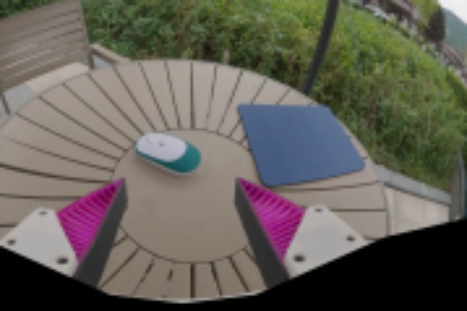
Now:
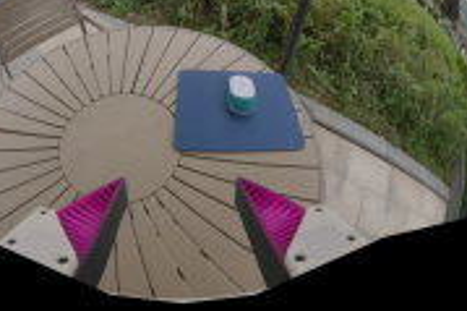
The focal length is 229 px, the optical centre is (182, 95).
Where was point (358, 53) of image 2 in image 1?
[356, 90]
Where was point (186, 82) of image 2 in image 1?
[249, 116]
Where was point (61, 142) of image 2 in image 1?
hidden
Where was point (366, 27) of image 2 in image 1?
[360, 65]
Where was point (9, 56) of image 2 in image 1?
[7, 83]
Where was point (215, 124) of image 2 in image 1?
[292, 156]
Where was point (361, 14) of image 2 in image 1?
[357, 52]
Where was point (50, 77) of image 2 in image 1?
[78, 106]
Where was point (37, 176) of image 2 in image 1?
hidden
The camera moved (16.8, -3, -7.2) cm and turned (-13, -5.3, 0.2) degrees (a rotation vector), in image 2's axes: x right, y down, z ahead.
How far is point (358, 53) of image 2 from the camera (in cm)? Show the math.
Match in image 1: (356, 90)
Lens distortion: too large to triangulate
Estimated depth ≈ 128.6 cm
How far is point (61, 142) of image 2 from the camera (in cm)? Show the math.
Match in image 1: hidden, so can't triangulate
Estimated depth ≈ 39.5 cm
